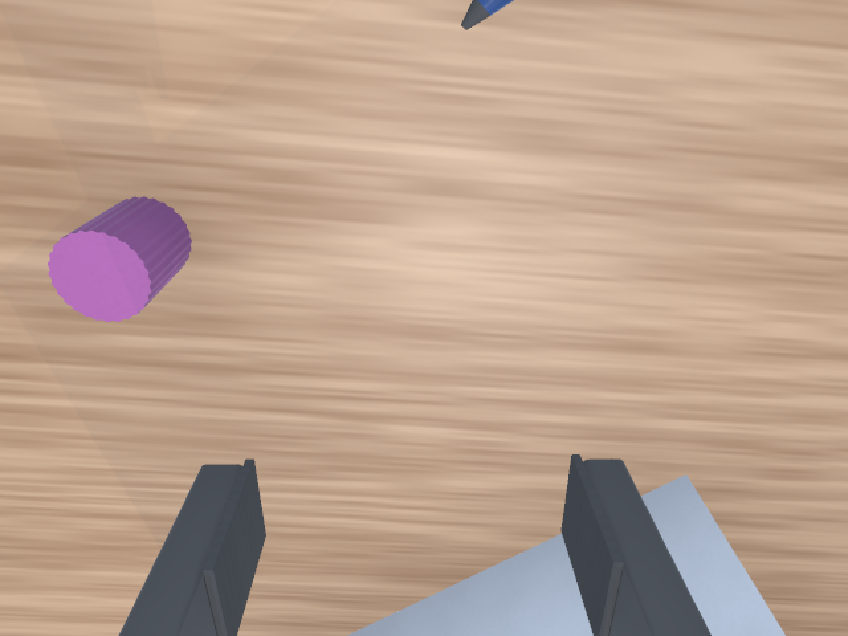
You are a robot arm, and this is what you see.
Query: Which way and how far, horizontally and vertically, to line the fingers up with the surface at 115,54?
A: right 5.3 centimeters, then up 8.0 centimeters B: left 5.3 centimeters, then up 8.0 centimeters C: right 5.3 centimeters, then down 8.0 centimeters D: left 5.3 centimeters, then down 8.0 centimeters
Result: B
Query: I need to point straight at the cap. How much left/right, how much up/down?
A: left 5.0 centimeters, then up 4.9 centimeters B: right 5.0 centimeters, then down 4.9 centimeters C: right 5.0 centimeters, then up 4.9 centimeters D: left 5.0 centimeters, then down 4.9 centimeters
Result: A
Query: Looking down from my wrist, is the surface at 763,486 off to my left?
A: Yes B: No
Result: B
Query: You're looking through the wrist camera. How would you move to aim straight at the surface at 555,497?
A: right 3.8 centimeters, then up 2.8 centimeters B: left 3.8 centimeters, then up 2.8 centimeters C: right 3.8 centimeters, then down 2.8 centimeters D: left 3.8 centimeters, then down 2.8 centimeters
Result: C
